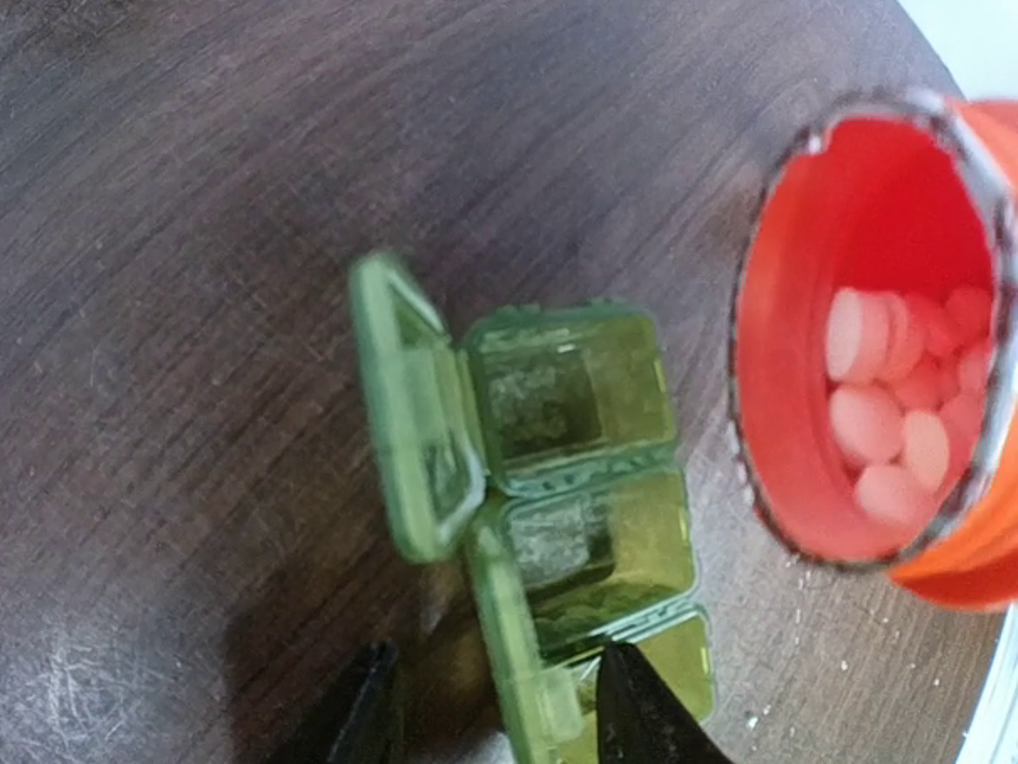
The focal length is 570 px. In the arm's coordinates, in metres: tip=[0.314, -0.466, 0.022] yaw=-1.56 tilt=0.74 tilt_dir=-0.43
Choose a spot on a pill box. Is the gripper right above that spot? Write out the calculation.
Pill box: at (525, 436)
Spot straight below the gripper: (500, 671)
Offset right in the picture ~ -0.002 m
Offset up in the picture ~ 0.042 m
Picture right, in the arm's axes = (cos(yaw), sin(yaw)) = (cos(-1.56), sin(-1.56)) = (0.011, -1.000)
Picture up, in the arm's axes = (-sin(yaw), cos(yaw)) = (1.000, 0.011)
Move = offset right * picture right + offset up * picture up = -0.002 * (0.011, -1.000) + 0.042 * (1.000, 0.011) = (0.042, 0.002) m
New position = tip + move = (0.314, -0.466) + (0.042, 0.002) = (0.356, -0.464) m
Length of the move = sqrt(0.042**2 + 0.002**2) = 0.042 m
Lined up (within 0.02 m)? 0.042 >= 0.02, so no
